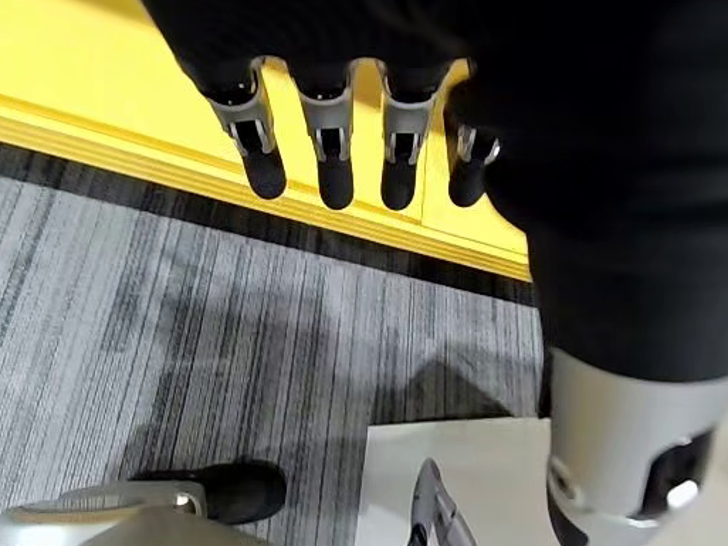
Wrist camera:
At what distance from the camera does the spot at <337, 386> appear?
It's about 0.590 meters away.
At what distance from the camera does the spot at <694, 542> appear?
It's about 0.175 meters away.
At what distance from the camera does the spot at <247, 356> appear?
It's about 0.569 meters away.
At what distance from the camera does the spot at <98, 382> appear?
It's about 0.507 meters away.
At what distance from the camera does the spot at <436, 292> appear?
It's about 0.700 meters away.
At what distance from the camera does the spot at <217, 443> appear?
It's about 0.519 meters away.
